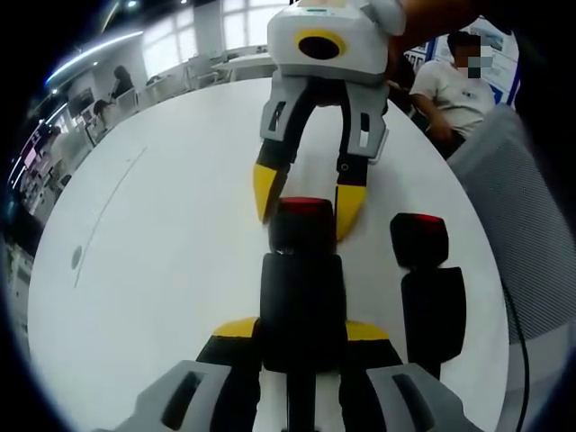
How much distance separates the camera from the surface at column 244, row 328? Answer: 9.1 centimeters from the camera.
I need the actual distance from the surface at column 142, row 217 to the surface at column 244, row 328, not the on-screen one. Answer: 18.9 centimeters or so.
What depth would a depth sensor at the camera report for the surface at column 268, row 177? Answer: 14.6 centimeters.
How far is the surface at column 293, row 193 from where the picture was taken? Answer: 18.8 centimeters, roughly.
For my depth test, please say which of the surface at column 387, row 291 and the surface at column 142, row 217 is the farther object. Answer: That would be the surface at column 142, row 217.
